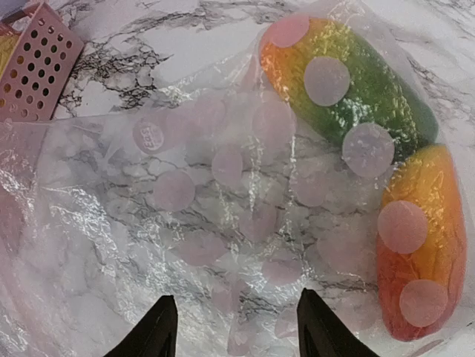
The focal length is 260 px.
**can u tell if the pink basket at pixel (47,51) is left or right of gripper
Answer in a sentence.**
To center on the pink basket at pixel (47,51), the arm must translate left.

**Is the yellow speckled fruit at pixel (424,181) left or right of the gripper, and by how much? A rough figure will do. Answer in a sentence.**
To line the gripper up with the yellow speckled fruit at pixel (424,181), it needs to move 85 millimeters right.

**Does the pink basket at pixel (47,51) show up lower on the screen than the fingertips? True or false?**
False.

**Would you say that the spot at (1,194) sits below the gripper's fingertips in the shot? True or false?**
False.

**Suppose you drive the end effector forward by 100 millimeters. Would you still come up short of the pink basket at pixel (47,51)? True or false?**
true

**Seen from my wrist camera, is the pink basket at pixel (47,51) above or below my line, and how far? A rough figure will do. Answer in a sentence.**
In the wrist camera image, the vertical offset of the pink basket at pixel (47,51) from the gripper's pointing line is 116 millimeters up.

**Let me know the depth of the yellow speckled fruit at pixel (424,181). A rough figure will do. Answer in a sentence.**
From the lens, the yellow speckled fruit at pixel (424,181) is about 93 millimeters away.

